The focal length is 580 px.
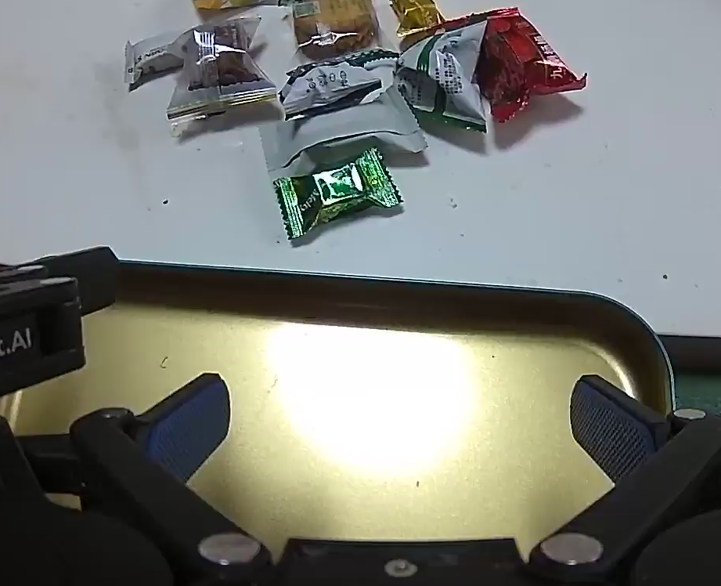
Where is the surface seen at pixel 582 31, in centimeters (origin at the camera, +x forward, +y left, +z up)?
(34.2, -14.7, 17.3)

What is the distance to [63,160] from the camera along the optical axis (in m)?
0.338

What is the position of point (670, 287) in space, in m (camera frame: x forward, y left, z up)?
(0.265, -0.155, 0.000)

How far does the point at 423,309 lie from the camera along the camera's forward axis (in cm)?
26.1

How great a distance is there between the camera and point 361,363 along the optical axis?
10.42 inches

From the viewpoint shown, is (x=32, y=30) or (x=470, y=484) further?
(x=32, y=30)

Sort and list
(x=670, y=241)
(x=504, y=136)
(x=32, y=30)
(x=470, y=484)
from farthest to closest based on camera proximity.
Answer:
(x=32, y=30)
(x=504, y=136)
(x=670, y=241)
(x=470, y=484)

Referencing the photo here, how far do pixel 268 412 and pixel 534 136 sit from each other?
20.4 centimetres

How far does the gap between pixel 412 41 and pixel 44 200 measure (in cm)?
25.4

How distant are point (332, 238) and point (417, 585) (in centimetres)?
25.1

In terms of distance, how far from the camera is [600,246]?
279 mm

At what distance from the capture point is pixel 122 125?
344mm

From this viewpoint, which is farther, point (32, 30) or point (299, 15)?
point (32, 30)

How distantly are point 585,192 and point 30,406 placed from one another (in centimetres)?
31.7

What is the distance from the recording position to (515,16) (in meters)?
0.309

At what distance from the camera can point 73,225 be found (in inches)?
12.43

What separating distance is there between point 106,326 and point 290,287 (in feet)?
0.348

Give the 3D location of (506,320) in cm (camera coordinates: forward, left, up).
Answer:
(25.5, -6.5, -1.2)

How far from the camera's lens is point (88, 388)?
0.273m

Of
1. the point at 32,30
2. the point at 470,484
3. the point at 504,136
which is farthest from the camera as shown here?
the point at 32,30

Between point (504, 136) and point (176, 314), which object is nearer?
point (176, 314)

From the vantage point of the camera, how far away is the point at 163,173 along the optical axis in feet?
1.064

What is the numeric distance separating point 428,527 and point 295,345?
0.335ft
